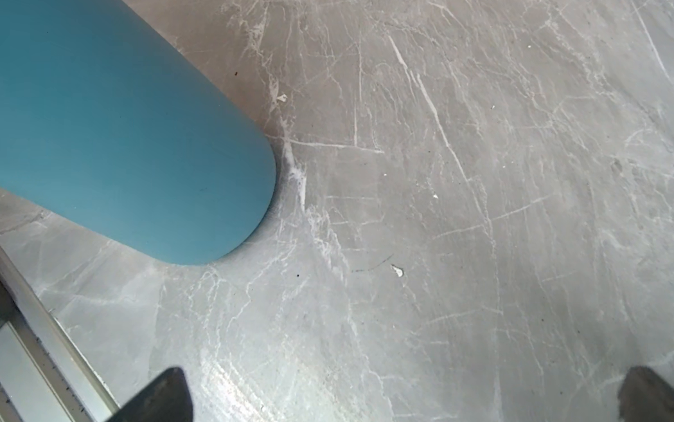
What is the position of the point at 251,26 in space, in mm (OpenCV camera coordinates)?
(-69, -144, 357)

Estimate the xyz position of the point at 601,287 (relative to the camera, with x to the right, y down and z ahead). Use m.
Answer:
(0.146, 0.040, 0.226)

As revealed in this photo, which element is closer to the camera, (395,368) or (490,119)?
(395,368)

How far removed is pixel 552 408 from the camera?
0.221 meters

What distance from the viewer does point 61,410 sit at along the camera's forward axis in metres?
0.310

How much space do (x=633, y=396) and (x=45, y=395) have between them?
13.15 inches

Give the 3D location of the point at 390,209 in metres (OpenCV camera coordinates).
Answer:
(0.036, -0.002, 0.277)

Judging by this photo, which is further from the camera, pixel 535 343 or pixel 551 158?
pixel 551 158

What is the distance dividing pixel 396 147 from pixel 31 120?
0.188m

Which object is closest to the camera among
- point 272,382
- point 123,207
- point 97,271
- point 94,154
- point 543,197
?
point 94,154

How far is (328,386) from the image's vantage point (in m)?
0.260

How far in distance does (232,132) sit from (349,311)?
0.118m

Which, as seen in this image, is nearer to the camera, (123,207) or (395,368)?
(123,207)

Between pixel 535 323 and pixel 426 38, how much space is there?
195 millimetres

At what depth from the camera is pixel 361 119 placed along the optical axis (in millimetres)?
301

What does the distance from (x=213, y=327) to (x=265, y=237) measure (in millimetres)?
57

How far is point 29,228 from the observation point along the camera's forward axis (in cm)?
35.9

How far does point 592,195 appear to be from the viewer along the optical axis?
23.9 cm

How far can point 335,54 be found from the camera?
0.324 m

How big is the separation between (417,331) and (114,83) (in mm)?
187

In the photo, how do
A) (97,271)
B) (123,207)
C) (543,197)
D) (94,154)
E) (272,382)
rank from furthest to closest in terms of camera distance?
1. (97,271)
2. (272,382)
3. (543,197)
4. (123,207)
5. (94,154)

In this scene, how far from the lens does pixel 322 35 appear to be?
333mm

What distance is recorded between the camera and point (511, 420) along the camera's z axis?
0.226 m
